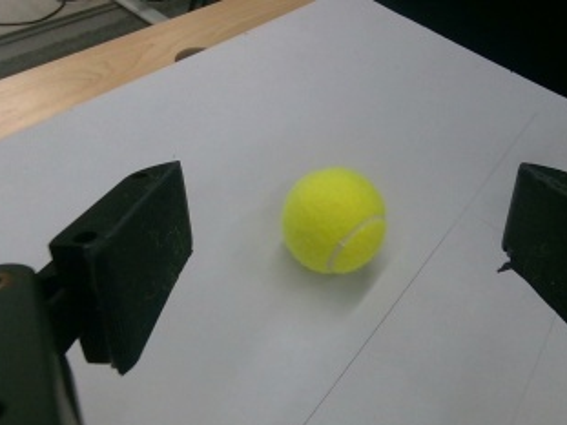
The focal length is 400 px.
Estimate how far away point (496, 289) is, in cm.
27.8
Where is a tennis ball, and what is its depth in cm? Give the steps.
Position in the image: (334, 219)
Edge pixels: (333, 168), (333, 274)
Apparent size = 274 − 168 = 106 px
Real size ≈ 6.3 cm
Distance from the camera = focal length × real size / apparent size = 400 × 6.3 / 106 = 23.8 cm
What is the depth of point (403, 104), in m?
0.400
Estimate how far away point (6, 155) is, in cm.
27.6
